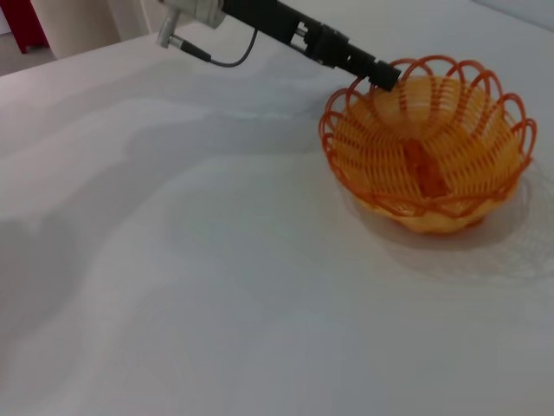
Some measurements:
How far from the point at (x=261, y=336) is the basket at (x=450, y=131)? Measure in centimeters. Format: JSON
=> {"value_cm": 21.1}
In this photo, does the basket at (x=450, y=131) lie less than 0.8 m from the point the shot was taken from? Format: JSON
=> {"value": true}
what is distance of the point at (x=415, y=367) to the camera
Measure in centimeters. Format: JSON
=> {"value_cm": 25.7}
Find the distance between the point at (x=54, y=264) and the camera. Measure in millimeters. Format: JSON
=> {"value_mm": 356}
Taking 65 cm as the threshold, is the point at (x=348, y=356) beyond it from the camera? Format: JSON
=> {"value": false}
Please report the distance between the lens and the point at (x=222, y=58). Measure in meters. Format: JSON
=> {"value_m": 0.594}
